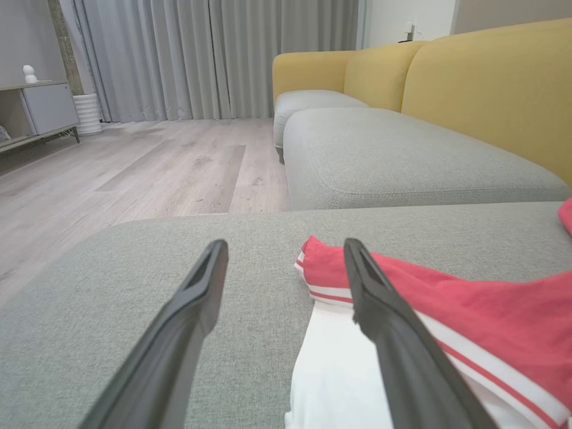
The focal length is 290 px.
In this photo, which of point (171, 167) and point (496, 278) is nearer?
point (496, 278)

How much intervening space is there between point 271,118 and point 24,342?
343.5 cm

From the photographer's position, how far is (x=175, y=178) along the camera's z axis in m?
1.63

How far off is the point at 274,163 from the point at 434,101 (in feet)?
3.12

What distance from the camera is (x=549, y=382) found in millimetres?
133

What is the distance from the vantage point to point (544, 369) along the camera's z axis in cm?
13.7

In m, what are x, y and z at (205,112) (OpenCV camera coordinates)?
(-0.955, -1.208, 3.472)

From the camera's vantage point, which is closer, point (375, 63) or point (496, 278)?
point (496, 278)

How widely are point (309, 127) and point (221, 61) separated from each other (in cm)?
273.1

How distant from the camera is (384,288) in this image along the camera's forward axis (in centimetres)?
8.2

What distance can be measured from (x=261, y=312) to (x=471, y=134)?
1052mm

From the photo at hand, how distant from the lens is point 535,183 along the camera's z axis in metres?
0.58

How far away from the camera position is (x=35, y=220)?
3.917 ft

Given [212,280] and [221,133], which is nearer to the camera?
[212,280]

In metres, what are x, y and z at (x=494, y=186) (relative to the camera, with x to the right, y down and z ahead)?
(0.409, -0.055, 0.565)

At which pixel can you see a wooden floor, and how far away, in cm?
[113,173], 171.9 cm

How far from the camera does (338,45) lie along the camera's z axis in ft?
10.81

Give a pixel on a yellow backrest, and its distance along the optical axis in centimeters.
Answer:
(530, 90), 74.5 centimeters

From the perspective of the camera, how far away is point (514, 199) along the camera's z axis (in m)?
0.56
